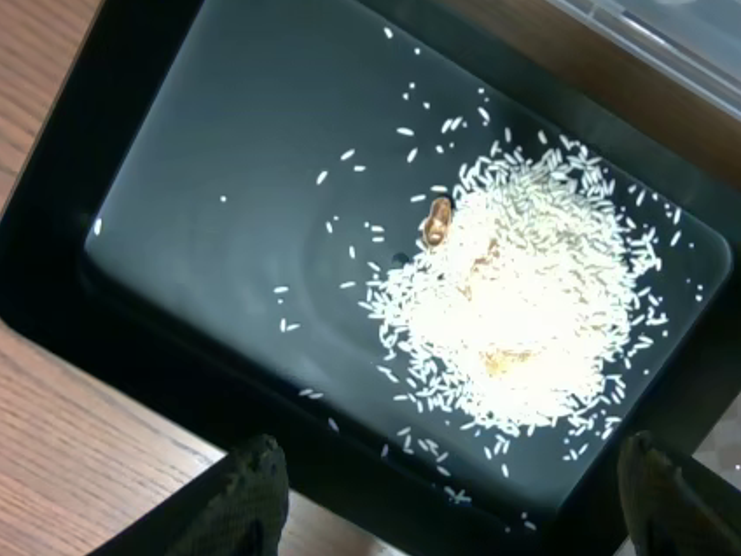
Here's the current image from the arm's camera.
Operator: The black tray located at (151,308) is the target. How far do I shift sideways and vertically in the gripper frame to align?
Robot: The alignment correction needed for the black tray located at (151,308) in the gripper frame is 13.3cm left and 5.8cm down.
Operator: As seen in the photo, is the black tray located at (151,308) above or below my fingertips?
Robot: The black tray located at (151,308) appears above the fingertips in the photo.
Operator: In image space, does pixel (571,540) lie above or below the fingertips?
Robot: In the image, pixel (571,540) is below the fingertips.
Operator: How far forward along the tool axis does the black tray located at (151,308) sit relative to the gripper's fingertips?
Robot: The black tray located at (151,308) is 14.9cm ahead.
